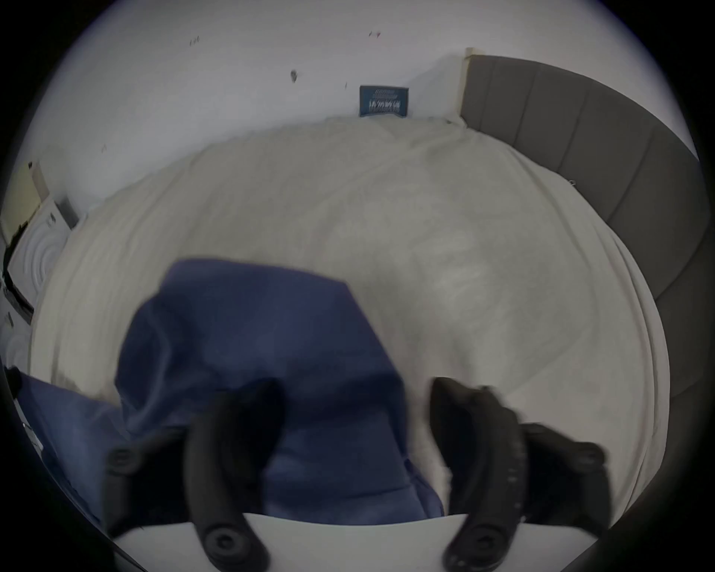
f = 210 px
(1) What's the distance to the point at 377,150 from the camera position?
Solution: Close to 11.9 inches.
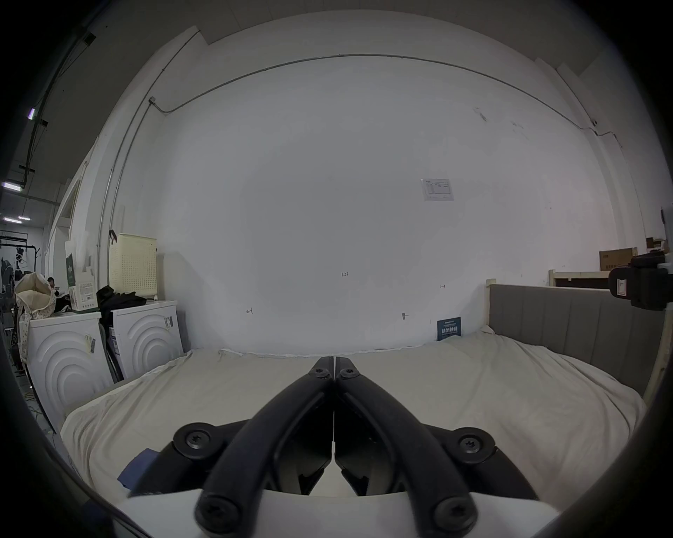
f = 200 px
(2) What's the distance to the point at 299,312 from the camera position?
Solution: Close to 47.0 inches.
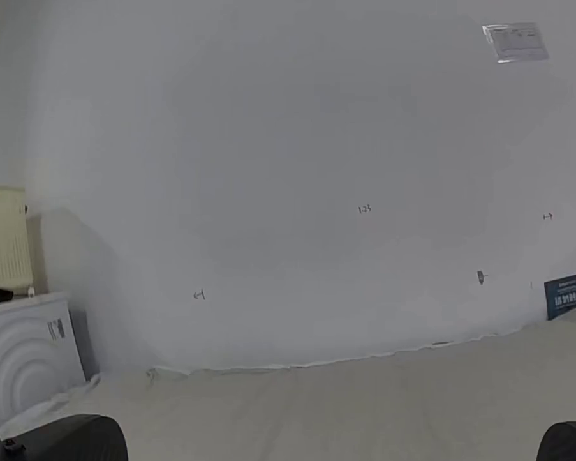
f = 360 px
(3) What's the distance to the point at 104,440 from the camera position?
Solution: Close to 3.0 inches.
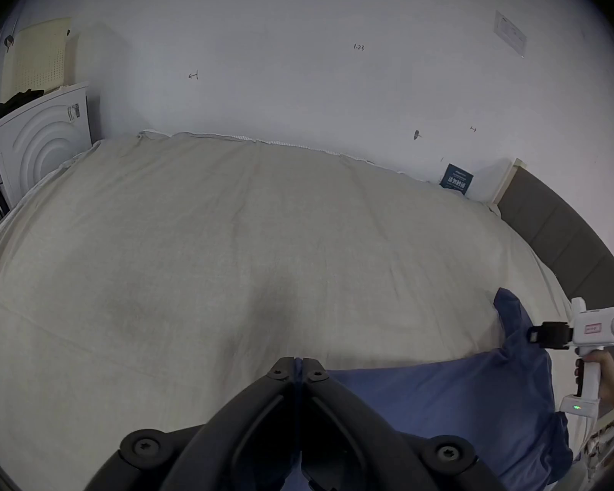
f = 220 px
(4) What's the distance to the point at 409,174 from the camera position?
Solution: Close to 36.5 inches.
